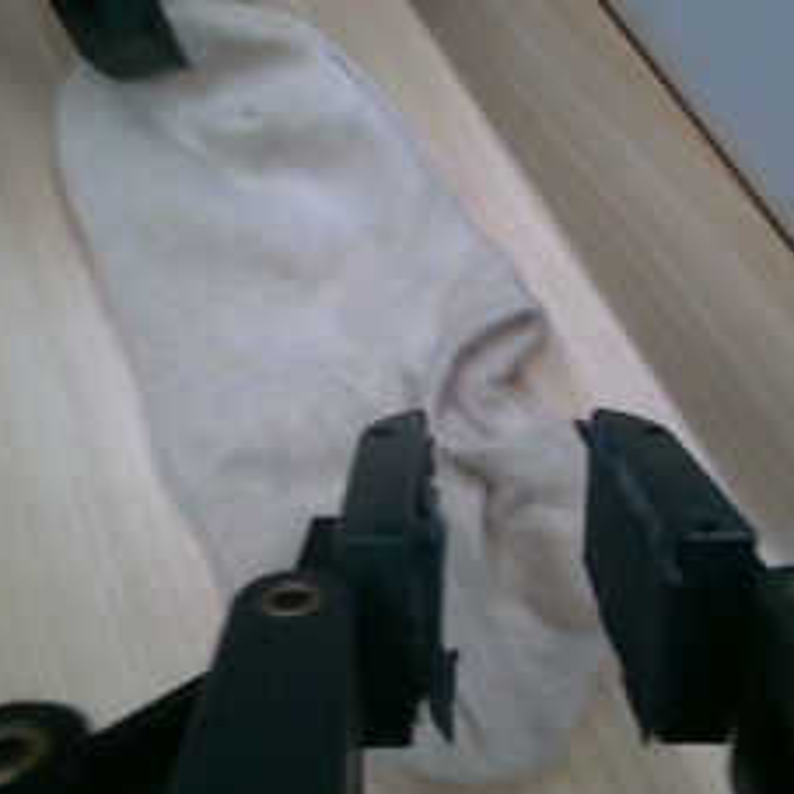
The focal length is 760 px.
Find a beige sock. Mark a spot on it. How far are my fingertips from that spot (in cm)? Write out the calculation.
Where the fingertips would meet: at (503, 463), depth ≈ 11.2 cm
Beige sock: at (323, 309), depth ≈ 17.6 cm
Forward = object depth - fingertip depth = 17.6 - 11.2 = 6.4 cm
Right of the fingertips ≈ -3.6 cm
Down from the fingertips ≈ -3.2 cm
Total distance = sqrt(forward^2 + right^2 + down^2) = sqrt(6.4^2 + (-3.6)^2 + (-3.2)^2) = 8.0 cm
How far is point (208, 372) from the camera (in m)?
0.172
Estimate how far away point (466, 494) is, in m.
0.160
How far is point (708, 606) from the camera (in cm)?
7.0
